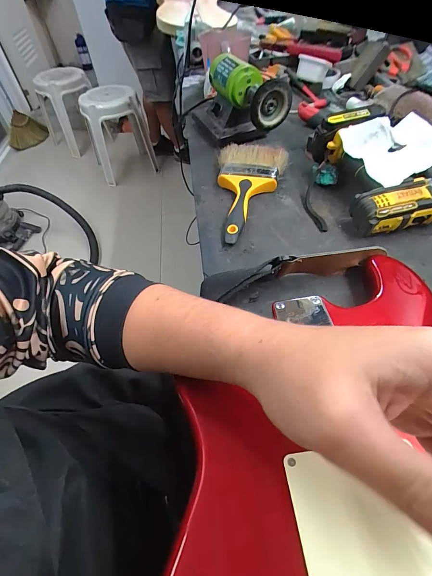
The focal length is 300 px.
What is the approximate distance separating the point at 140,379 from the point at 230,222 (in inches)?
10.58

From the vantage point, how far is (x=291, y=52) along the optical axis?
841 mm

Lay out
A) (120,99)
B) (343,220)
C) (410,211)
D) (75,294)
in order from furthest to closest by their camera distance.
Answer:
(120,99), (343,220), (410,211), (75,294)

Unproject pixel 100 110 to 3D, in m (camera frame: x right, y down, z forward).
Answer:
(-0.675, -1.042, 1.783)

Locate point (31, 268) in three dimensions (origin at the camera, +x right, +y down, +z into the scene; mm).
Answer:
(-167, -18, 275)

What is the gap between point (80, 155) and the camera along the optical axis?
7.815 feet

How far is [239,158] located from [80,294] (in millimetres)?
389

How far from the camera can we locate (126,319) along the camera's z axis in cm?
24.6

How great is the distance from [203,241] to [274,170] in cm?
18.7

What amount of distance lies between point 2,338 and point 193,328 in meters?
0.165

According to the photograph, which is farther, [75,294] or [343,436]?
[75,294]

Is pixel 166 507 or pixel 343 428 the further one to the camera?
pixel 166 507

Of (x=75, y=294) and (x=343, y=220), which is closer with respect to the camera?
(x=75, y=294)

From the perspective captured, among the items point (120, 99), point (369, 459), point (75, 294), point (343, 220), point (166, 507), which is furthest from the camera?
point (120, 99)

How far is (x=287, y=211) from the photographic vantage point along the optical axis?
48.8 centimetres

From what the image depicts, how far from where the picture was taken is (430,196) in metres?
0.406

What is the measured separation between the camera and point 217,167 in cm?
56.0

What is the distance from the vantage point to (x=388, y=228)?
41.7 centimetres

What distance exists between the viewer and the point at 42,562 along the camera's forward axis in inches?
6.61

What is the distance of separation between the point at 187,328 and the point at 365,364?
0.116 m

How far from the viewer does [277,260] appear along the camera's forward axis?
347 mm

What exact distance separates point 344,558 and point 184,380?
153 millimetres

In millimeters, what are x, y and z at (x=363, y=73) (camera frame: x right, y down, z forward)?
(355, -515, 729)
